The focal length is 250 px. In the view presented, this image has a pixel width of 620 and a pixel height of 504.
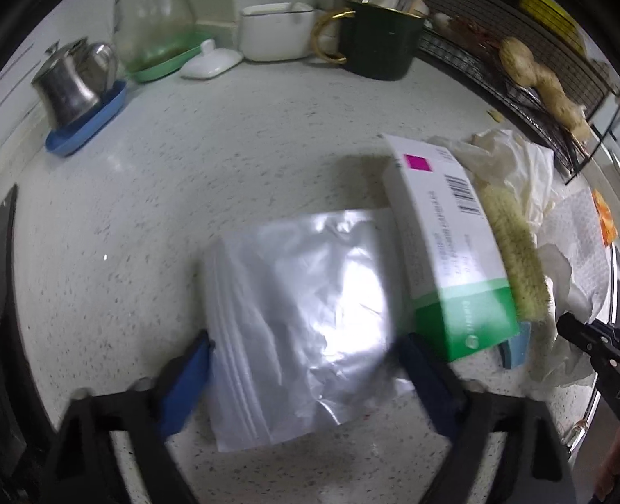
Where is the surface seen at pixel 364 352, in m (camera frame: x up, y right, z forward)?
(-0.041, 0.023, 0.096)

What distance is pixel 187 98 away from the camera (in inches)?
7.09

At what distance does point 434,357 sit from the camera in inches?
3.13

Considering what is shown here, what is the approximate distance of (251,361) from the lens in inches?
3.65

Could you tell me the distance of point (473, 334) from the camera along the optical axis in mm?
86

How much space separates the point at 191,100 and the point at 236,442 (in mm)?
250

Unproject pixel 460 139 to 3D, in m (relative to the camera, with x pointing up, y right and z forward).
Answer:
(0.097, 0.129, 0.172)

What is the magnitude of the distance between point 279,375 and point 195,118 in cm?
19.2

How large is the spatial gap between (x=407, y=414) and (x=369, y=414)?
2.0 cm

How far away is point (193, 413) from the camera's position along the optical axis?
0.09m

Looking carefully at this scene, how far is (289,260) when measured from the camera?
0.10 m

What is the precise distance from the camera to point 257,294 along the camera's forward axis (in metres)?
0.10

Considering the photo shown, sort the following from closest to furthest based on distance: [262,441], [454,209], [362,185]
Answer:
1. [262,441]
2. [454,209]
3. [362,185]

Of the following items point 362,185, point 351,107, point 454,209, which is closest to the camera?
point 454,209

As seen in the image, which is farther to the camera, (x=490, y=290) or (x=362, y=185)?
(x=362, y=185)

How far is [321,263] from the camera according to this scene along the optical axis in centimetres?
10.5

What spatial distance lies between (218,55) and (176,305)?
0.24 metres

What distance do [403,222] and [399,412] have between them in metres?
0.09

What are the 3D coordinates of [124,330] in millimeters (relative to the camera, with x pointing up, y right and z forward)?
(-41, -100, 104)

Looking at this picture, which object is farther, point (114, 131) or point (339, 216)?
point (114, 131)

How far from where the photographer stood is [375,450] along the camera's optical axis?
0.290 feet

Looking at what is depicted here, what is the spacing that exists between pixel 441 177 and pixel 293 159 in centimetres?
8.8

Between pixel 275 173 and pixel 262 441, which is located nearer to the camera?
pixel 262 441
